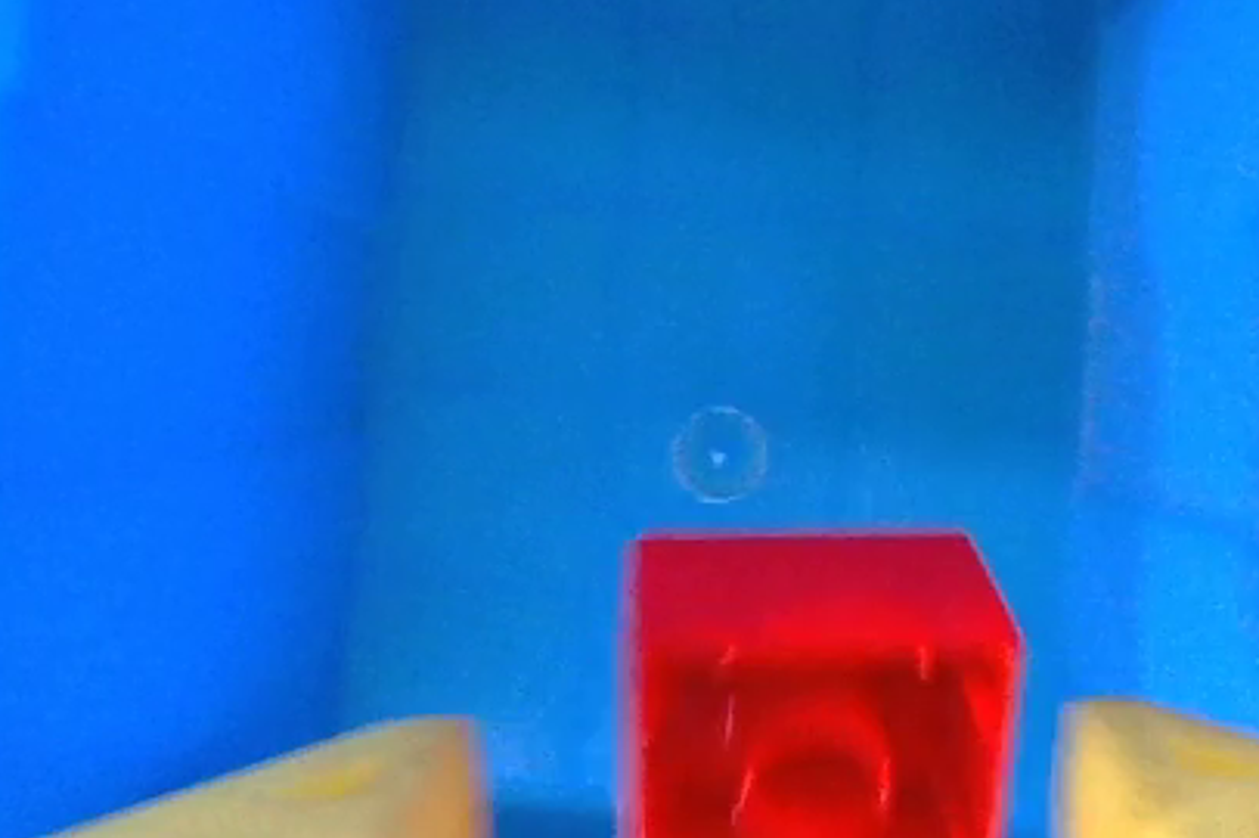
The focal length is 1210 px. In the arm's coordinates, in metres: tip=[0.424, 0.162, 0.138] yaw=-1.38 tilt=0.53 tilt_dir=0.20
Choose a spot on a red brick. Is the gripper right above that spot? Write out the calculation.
Red brick: at (820, 789)
Spot straight below the gripper: (772, 767)
Error right in the image ≈ 0.003 m
Error up in the image ≈ 0.000 m
Image right, in the arm's axes = (cos(yaw), sin(yaw)) = (cos(-1.38), sin(-1.38)) = (0.190, -0.982)
Image up, in the arm's axes = (-sin(yaw), cos(yaw)) = (0.982, 0.190)
Move = error right × image right + error up × image up = 0.003 × (0.190, -0.982) + 0.000 × (0.982, 0.190) = (0.001, -0.003) m
Target = tip + move = (0.424, 0.162) + (0.001, -0.003) = (0.425, 0.159) m
Distance to move = √(0.001² + (-0.003)²) = 0.003 m
Lined up (within 0.02 m)? 0.003 < 0.02, so yes
